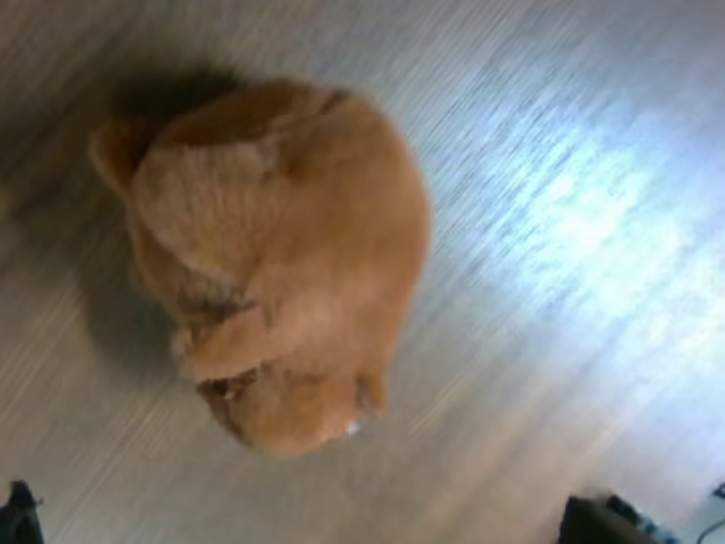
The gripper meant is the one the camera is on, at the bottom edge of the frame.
### Would you say the end effector should go up or down, in its camera view, to point directly at the brown plush toy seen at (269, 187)?
up

### By how much should the gripper move forward to bring its tips level with the brown plush toy? Use centimetres. Just the number.
6.2

### Is the brown plush toy left or right of the gripper, and by how much? Use centimetres. Just the number. Positive means right.
-0.4

